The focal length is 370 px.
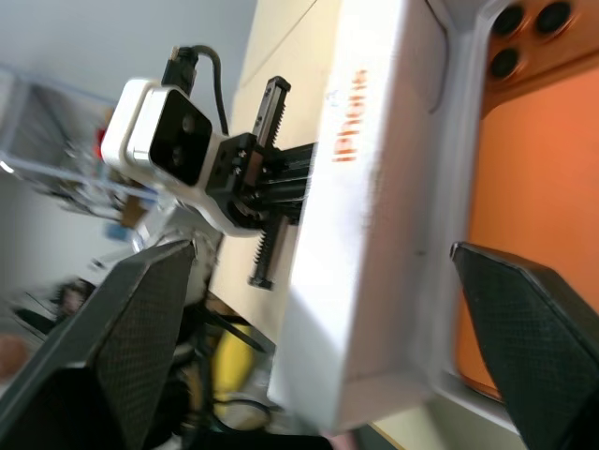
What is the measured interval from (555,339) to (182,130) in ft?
0.561

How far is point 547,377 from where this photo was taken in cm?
6.3

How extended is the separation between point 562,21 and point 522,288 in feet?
0.407

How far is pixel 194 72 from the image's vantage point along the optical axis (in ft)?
0.709

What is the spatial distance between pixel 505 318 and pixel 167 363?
7.3 centimetres

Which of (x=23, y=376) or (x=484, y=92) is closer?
(x=23, y=376)

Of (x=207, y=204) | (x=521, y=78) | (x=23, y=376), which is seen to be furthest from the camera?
(x=207, y=204)

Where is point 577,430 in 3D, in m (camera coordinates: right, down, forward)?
(0.046, 0.034, 0.059)

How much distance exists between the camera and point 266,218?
8.57 inches

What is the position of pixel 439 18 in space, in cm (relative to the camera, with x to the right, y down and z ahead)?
(6.3, -9.0, 16.1)

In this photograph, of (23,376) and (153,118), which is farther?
(153,118)

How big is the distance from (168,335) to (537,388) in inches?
2.90

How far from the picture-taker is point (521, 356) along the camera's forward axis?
69 millimetres

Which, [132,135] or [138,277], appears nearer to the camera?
[138,277]

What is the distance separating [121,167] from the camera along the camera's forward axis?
0.576 ft

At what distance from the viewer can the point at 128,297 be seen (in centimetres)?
6.3

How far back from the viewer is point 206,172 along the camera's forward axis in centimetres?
20.7

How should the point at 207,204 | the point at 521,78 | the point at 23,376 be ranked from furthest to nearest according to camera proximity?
the point at 207,204
the point at 521,78
the point at 23,376

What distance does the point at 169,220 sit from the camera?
0.279m

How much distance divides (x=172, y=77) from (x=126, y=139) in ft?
0.185

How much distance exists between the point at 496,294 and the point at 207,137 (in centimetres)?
16.7

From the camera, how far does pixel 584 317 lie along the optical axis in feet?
0.198

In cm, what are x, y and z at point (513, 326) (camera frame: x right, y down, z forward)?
(4.3, 2.0, 7.2)
